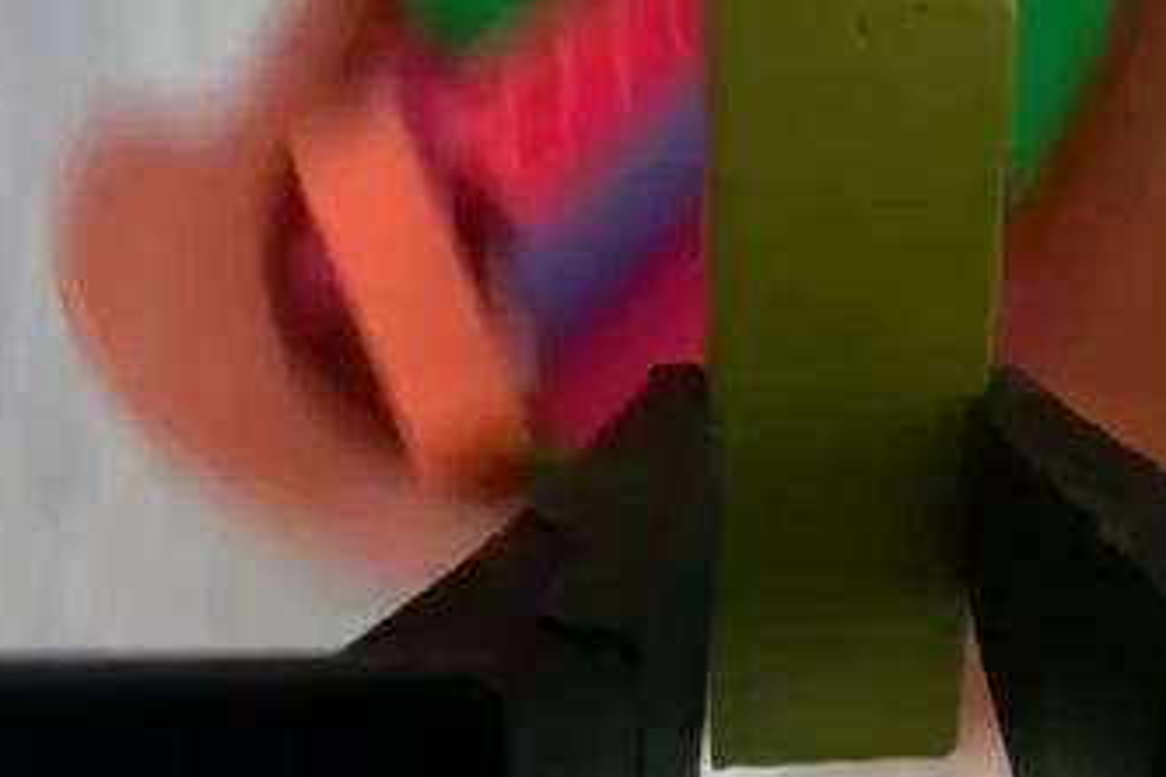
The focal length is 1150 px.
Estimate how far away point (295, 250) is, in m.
0.229
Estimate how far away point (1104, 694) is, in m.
0.070
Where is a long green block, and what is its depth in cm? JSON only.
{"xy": [852, 309], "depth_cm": 9.2}
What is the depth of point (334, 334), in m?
0.228
